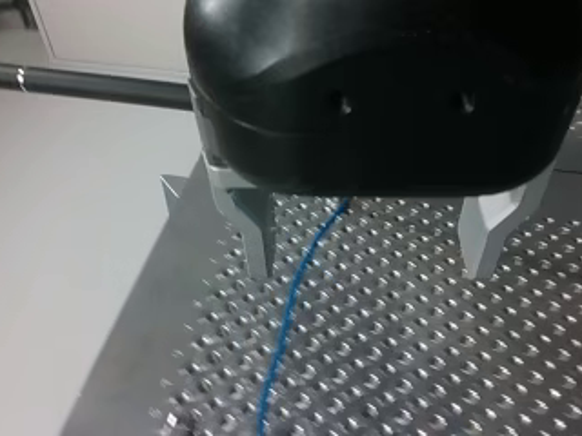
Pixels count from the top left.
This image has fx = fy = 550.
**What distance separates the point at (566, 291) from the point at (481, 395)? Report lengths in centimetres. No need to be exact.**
Roughly 11 cm

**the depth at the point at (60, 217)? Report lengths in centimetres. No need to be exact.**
Roughly 148 cm

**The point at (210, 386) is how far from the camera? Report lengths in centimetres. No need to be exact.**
Roughly 34 cm

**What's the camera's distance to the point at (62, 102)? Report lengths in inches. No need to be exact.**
Roughly 73 in

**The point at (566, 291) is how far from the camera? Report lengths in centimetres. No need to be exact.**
Roughly 38 cm

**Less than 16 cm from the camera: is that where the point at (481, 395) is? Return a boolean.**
False

